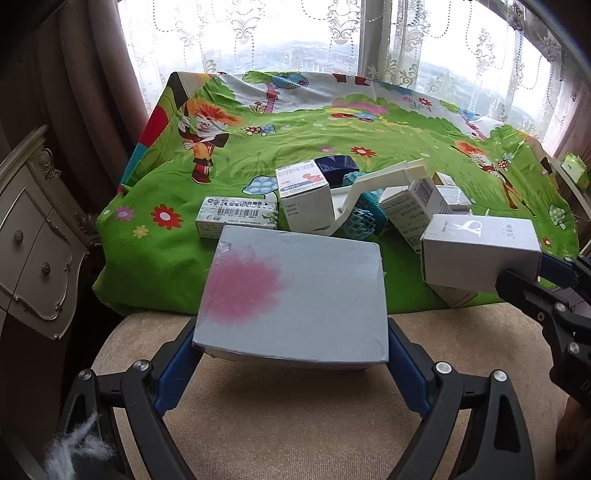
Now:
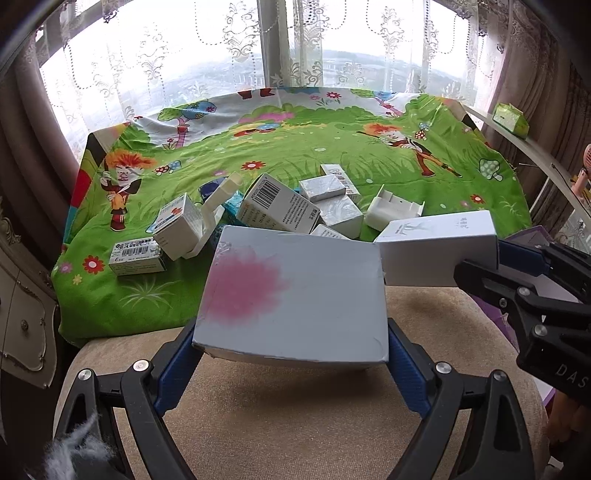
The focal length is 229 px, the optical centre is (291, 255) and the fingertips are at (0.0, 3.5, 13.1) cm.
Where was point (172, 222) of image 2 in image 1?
[312, 189]
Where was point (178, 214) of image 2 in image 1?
[320, 182]
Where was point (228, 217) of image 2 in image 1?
[363, 203]
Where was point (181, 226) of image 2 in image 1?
[322, 197]
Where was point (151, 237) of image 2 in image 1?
[263, 200]
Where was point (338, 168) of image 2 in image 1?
[451, 181]
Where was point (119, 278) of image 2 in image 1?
[203, 241]
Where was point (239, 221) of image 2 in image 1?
[377, 211]
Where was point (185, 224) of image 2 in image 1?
[328, 196]
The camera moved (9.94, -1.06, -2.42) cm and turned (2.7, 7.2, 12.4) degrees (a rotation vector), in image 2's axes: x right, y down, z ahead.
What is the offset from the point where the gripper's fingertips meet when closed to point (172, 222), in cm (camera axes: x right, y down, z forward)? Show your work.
Match in image 1: (312, 189)
Lens distortion: too large to triangulate
Depth ≈ 19.7 cm
Right of the camera ≈ -11.4 cm
Down from the camera ≈ -3.2 cm
Offset = (right, down, depth) - fingertips = (-11.4, -3.2, 19.7) - (0.0, 3.5, 13.1) = (-11.4, -6.7, 6.6) cm
Is that point where the fingertips would close? no
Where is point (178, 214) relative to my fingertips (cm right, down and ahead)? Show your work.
Match in image 1: (320, 182)
Lens distortion: too large to triangulate
Depth ≈ 20.0 cm
Right of the camera ≈ -10.9 cm
Down from the camera ≈ -4.0 cm
Offset = (right, down, depth) - fingertips = (-10.9, -4.0, 20.0) - (0.0, 3.5, 13.1) = (-10.9, -7.5, 6.9) cm
Is that point where the fingertips would close? no
